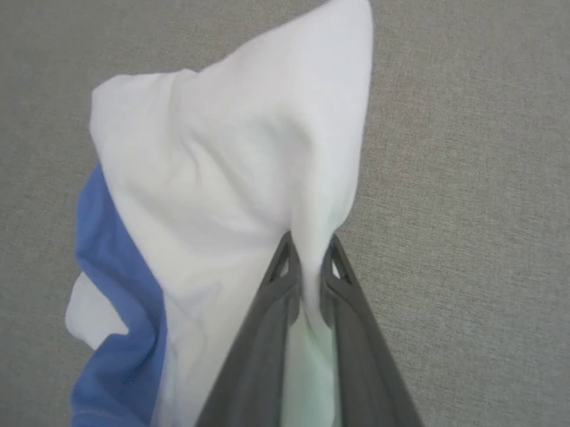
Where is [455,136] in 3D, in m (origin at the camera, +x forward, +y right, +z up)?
(0.180, 0.109, 0.049)

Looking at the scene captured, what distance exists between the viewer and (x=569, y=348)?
140 mm

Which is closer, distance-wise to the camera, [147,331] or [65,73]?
[147,331]

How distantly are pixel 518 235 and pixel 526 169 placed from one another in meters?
0.044

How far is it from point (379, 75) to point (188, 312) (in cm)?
19.0

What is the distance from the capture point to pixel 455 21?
211 millimetres

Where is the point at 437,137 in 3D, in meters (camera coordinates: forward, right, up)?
(0.180, 0.097, 0.049)

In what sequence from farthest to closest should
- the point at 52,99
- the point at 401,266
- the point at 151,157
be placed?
1. the point at 52,99
2. the point at 401,266
3. the point at 151,157

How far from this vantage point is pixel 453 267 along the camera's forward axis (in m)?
0.158

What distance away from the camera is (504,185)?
0.167 m

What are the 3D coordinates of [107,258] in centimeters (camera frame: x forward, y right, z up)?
(16.0, -9.6, -2.5)

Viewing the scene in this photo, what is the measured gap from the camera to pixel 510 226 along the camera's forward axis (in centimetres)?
16.0

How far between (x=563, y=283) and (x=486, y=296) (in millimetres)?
45

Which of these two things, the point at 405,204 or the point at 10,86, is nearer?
the point at 405,204

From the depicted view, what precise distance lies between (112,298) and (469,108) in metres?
0.244

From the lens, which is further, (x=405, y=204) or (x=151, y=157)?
(x=405, y=204)

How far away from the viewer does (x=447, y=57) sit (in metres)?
0.200

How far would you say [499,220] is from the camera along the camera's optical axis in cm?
16.2

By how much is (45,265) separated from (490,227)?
0.906 feet

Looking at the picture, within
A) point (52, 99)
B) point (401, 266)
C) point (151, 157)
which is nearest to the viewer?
point (151, 157)

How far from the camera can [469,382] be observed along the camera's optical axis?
0.143 meters

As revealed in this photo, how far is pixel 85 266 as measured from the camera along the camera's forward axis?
0.520 feet

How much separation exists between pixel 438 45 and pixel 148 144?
209 millimetres
